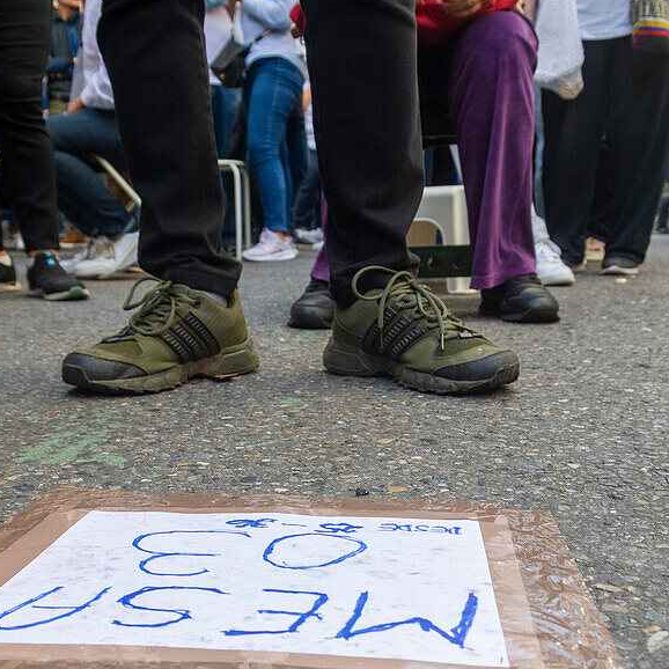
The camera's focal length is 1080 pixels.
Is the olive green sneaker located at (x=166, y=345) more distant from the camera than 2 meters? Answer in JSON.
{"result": false}

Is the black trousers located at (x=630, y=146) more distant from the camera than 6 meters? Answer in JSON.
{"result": false}

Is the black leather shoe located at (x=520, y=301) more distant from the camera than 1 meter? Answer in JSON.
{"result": true}

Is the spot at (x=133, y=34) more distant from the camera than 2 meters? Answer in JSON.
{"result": false}

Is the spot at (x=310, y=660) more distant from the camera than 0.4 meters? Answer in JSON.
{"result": true}

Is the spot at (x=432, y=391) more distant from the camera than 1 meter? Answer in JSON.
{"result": true}

